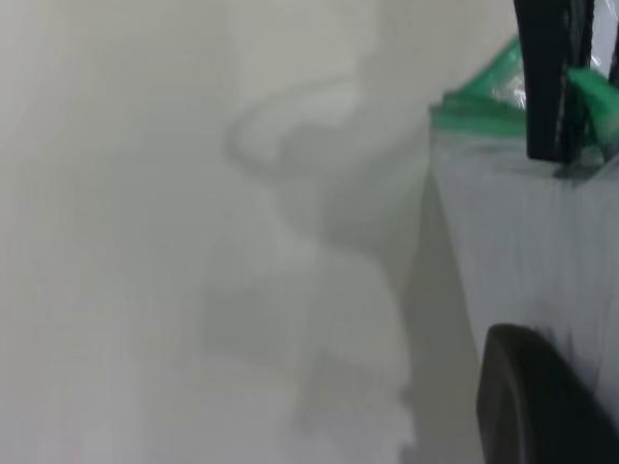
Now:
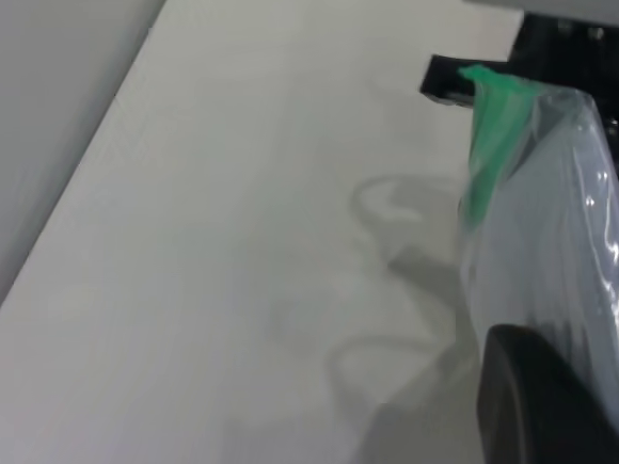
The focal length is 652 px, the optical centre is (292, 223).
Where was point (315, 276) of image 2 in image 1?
[213, 209]
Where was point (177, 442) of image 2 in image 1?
[89, 455]
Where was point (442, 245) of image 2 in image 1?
[356, 133]
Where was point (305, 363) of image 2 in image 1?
[220, 321]
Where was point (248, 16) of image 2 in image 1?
out of view
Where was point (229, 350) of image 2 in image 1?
[129, 327]
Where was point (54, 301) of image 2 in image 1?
out of view
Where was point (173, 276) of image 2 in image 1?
[44, 248]
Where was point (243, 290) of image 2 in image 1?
[132, 247]
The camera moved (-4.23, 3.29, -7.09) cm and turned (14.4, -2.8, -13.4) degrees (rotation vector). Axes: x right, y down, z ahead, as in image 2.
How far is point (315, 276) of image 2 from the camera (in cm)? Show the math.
Same point in image 1: (213, 209)
Lens distortion: small
Without the rotation = (213, 209) rotated by (-14.4, 2.8, 13.4) degrees = (230, 359)
Parallax in x = 230 - 315 = -85 px
Pixels from centre = 230 - 292 = -62 px
Depth = (focal length * move right - pixels from centre * move ahead) / parallax = (652 * (-4.23) - (-62) * (-7.09)) / (-85) = (-2757.96 - 439.58) / (-85) = -3197.54 / (-85) = 37.6 cm
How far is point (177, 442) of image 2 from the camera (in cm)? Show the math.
Same point in image 1: (89, 455)
Lens distortion: small
Without the rotation = (89, 455) rotated by (-14.4, 2.8, 13.4) degrees = (28, 596)
Parallax in y = 596 - 442 = 154 px
Pixels from centre = 596 - 223 = 373 px
Depth = (focal length * move down - pixels from centre * move ahead) / parallax = (652 * 3.29 - 373 * (-7.09)) / 154 = (2145.08 - (-2644.57)) / 154 = 4789.65 / 154 = 31.1 cm
